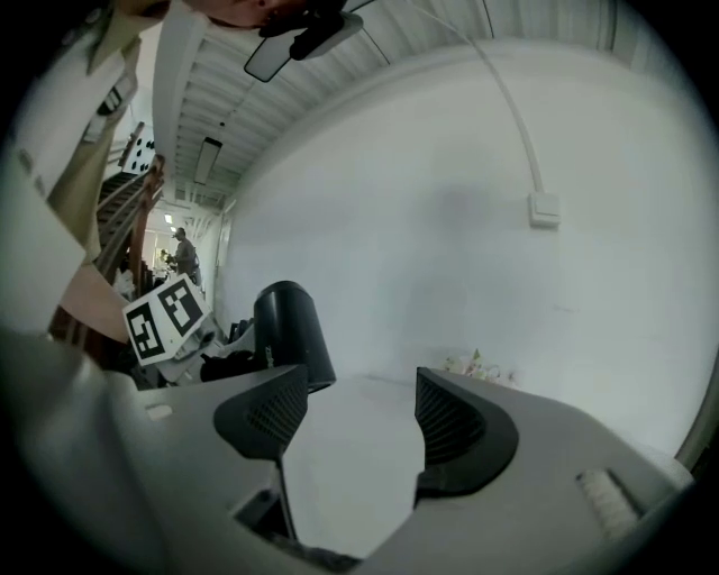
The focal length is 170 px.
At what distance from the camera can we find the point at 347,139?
78.2cm

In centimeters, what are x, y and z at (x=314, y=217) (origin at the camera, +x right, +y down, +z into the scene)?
(-26.9, -37.0, 88.2)

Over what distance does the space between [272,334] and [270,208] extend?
1.449 metres

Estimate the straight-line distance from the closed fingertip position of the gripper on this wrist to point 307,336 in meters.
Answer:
0.074

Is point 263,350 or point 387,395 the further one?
point 387,395

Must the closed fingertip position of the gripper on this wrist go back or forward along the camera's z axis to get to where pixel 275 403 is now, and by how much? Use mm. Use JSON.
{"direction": "back", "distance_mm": 48}

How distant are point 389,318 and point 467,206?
464 mm

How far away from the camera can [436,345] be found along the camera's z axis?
0.501m

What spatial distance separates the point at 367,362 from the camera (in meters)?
0.643

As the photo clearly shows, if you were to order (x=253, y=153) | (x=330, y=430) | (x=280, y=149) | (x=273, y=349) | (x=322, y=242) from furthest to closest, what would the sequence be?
(x=253, y=153), (x=280, y=149), (x=322, y=242), (x=330, y=430), (x=273, y=349)

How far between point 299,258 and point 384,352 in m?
0.683

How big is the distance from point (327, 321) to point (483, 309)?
2.081 feet

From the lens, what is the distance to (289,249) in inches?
39.46

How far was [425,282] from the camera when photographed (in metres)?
0.535

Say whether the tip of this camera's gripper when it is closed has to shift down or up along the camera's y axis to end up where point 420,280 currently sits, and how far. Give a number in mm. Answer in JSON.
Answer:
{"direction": "up", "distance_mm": 66}

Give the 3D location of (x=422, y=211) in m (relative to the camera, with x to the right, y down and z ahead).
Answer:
(0.209, -0.252, 0.546)

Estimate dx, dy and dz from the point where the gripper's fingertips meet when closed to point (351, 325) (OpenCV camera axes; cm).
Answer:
(-4.2, 12.0, 59.4)

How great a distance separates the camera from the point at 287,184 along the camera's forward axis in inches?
43.73

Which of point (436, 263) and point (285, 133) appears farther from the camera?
point (285, 133)

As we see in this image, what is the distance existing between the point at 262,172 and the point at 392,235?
1.844 metres

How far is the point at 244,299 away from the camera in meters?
1.445

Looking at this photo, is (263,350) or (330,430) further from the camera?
(330,430)

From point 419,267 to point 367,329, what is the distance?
306mm

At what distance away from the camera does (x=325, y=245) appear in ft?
2.674

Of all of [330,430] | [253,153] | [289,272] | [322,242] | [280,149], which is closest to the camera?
[330,430]

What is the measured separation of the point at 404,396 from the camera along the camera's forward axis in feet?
1.537

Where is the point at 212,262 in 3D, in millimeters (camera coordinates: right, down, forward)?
(-2847, -417, 2594)
